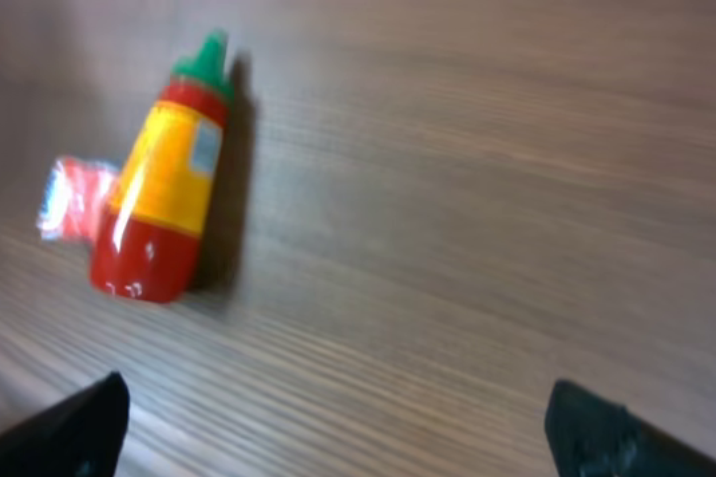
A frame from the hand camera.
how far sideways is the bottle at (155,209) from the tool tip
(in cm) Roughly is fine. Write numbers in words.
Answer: Eleven centimetres to the left
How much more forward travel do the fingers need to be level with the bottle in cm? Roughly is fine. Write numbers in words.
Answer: Seventeen centimetres
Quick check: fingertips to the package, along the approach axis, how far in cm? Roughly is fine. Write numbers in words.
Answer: Twenty-two centimetres
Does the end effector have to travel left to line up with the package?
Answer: Yes
